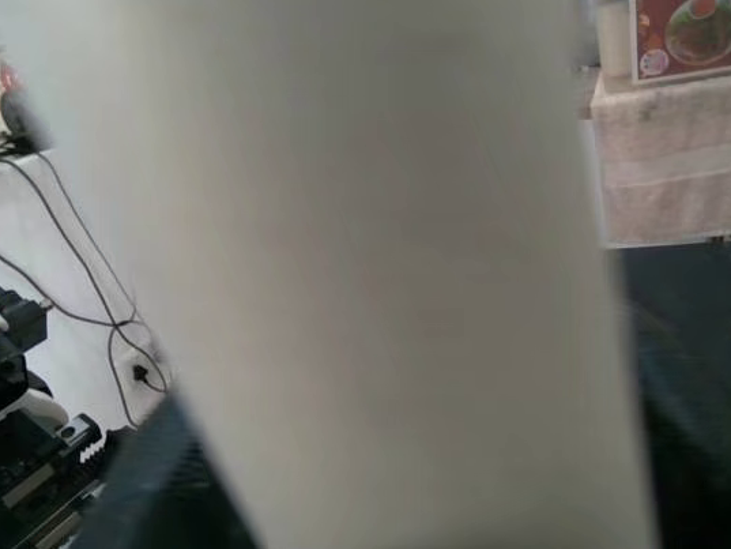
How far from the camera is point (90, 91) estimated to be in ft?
0.162

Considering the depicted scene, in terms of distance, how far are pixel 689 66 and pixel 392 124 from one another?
2.845ft

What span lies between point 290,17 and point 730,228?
91.2 cm

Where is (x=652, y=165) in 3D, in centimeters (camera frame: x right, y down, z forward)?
(42.1, -16.0, 79.2)

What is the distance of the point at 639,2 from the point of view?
2.413 feet

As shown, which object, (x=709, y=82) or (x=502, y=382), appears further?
(x=709, y=82)

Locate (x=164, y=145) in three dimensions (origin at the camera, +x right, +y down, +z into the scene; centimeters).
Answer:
(-1.8, -1.2, 5.1)

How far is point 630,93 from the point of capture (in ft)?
2.543

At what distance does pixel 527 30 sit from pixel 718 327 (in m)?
0.303

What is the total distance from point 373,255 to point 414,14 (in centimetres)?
2.1

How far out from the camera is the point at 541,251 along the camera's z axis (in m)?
0.051

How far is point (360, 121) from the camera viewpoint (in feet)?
0.156

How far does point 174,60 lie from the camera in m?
0.047

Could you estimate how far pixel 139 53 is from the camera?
4.7 centimetres

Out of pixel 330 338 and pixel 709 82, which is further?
pixel 709 82

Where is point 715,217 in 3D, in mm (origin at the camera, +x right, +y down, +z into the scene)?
(508, -83, 784)

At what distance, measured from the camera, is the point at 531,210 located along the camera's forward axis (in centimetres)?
5.0

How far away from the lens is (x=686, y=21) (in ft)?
2.362

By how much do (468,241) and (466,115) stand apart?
0.038ft
